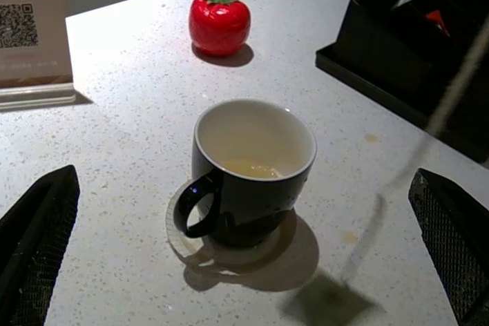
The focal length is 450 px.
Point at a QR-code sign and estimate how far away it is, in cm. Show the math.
Location: (10, 18)
Opposite edges: (9, 4), (12, 47)
Apparent size = sqrt((12 - 9)^2 + (47 - 4)^2) = 43 px
Physical size: about 4.0 cm
Depth = focal length * physical size / apparent size = 450 * 4.0 / 43 = 41.9 cm
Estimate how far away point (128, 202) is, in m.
0.406
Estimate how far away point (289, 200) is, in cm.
33.7
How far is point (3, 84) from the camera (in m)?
0.475
